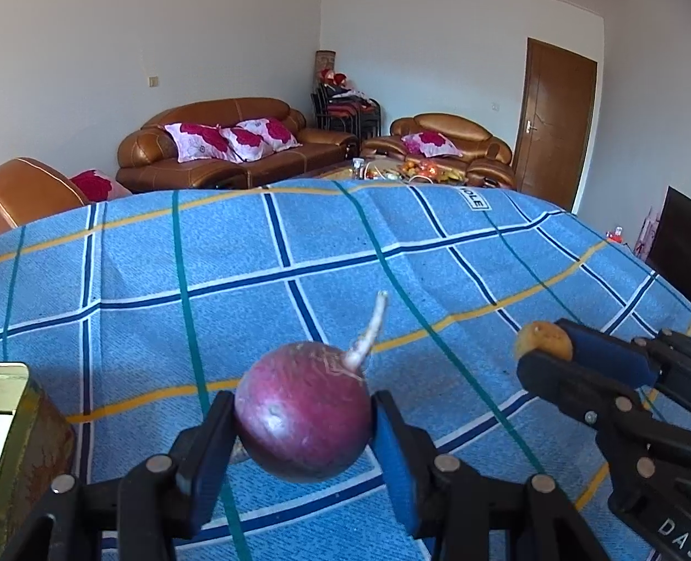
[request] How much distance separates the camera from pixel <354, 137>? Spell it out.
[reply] Eleven feet
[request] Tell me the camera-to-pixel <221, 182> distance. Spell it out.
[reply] Six feet
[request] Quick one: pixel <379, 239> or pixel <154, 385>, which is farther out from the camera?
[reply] Pixel <379, 239>
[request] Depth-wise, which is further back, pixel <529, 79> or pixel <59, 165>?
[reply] Pixel <529, 79>
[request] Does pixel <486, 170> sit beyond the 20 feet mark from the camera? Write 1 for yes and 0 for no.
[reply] 0
